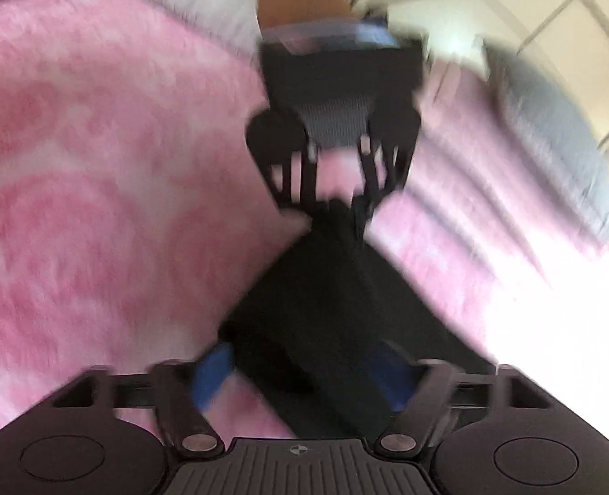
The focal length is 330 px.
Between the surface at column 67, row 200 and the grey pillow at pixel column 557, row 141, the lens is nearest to the surface at column 67, row 200.
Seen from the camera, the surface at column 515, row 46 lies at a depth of one thousand two hundred thirty-four millimetres.
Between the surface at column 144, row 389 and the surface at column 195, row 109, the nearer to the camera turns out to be the surface at column 144, row 389.
